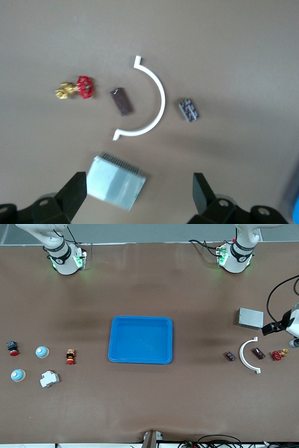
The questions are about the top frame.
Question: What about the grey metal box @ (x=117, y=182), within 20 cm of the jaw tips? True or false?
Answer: false

